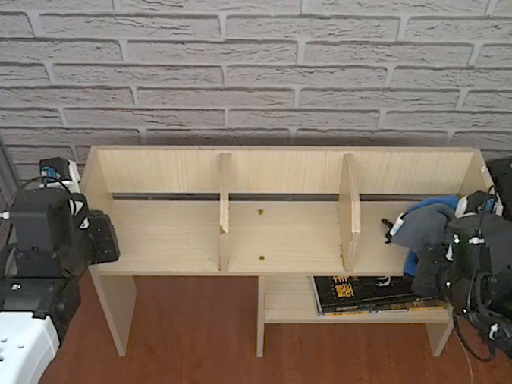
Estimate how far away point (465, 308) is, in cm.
61.6
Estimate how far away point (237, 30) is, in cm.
94.9
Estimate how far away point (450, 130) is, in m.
1.110
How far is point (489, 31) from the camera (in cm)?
94.9
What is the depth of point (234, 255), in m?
0.828
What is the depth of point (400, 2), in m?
0.907
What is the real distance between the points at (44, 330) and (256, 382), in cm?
50.1
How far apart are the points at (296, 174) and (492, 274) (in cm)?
36.0
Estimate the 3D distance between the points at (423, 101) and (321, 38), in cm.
24.6
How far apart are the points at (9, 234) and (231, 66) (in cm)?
56.4
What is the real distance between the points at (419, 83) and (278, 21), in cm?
29.0
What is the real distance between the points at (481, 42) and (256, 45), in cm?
39.4
